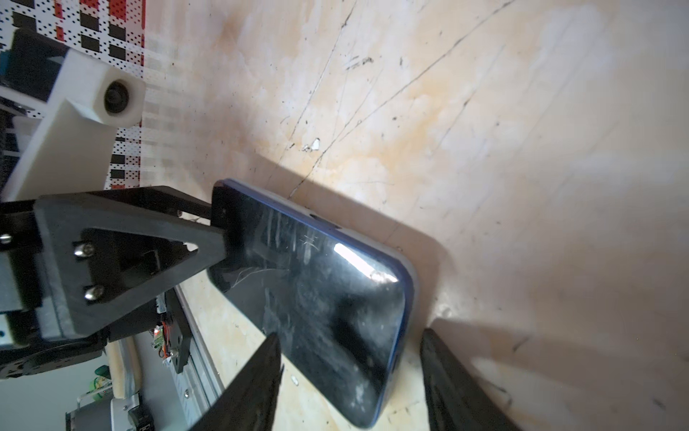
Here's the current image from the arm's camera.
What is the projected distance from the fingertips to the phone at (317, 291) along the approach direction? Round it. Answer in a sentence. Looking down the gripper's axis, the fingertips are behind the phone at (317, 291) by 2 cm.
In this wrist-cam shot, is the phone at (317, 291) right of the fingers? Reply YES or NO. NO
